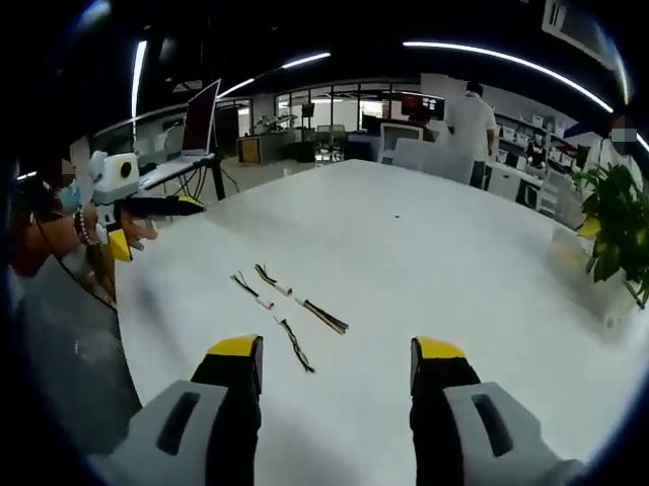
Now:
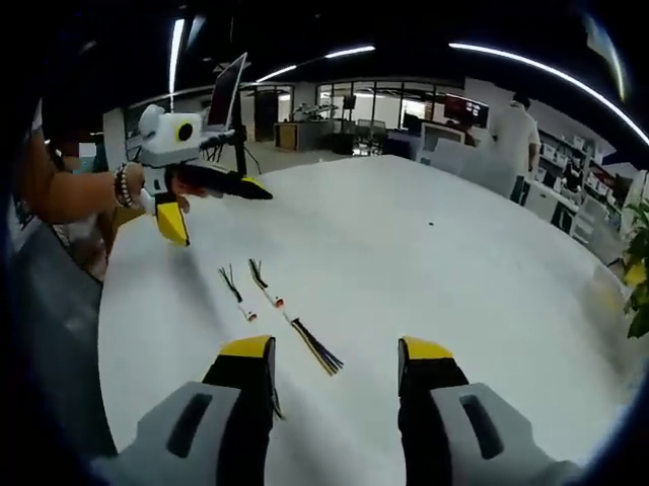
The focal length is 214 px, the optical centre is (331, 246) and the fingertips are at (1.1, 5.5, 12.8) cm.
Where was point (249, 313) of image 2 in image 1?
[268, 303]
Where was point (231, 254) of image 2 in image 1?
[236, 262]
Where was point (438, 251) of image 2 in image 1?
[409, 239]
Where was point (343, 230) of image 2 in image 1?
[324, 231]
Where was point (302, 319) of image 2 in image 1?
[309, 300]
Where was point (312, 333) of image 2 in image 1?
[320, 308]
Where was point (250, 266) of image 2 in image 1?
[258, 269]
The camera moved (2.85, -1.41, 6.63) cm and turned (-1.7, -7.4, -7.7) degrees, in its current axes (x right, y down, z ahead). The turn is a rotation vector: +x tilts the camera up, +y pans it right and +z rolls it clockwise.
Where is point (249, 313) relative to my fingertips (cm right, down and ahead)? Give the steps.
In image 1: (268, 303)
Lens distortion: small
Without the rotation = (268, 303) rotated by (1.7, 7.4, 7.7) degrees = (291, 288)
Parallax in x = 291 - 249 = 42 px
Pixels from centre = 291 - 331 = -40 px
Depth = (focal length * move right - pixels from centre * move ahead) / parallax = (214 * 2.85 - (-40) * 6.63) / 42 = (609.9 - (-265.2)) / 42 = 875.1 / 42 = 20.8 cm
Right of the camera ≈ -8.7 cm
Down from the camera ≈ 7.2 cm
From the fingertips = (right, down, depth) - fingertips = (-8.7, 7.2, 20.8) - (1.1, 5.5, 12.8) = (-9.8, 1.7, 8.0) cm
If I closed now, would that point be between the fingertips? no
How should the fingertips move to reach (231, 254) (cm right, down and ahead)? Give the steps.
In image 1: (236, 262)
Lens distortion: small
Without the rotation = (236, 262) rotated by (1.7, 7.4, 7.7) degrees = (267, 245)
Parallax in x = 267 - 231 = 36 px
Pixels from centre = 267 - 331 = -64 px
Depth = (focal length * move right - pixels from centre * move ahead) / parallax = (214 * 2.85 - (-64) * 6.63) / 36 = (609.9 - (-424.32)) / 36 = 1034.22 / 36 = 28.7 cm
Right of the camera ≈ -14.6 cm
Down from the camera ≈ 1.2 cm
From the fingertips = (right, down, depth) - fingertips = (-14.6, 1.2, 28.7) - (1.1, 5.5, 12.8) = (-15.7, -4.3, 15.9) cm
If I closed now, would that point be between the fingertips? no
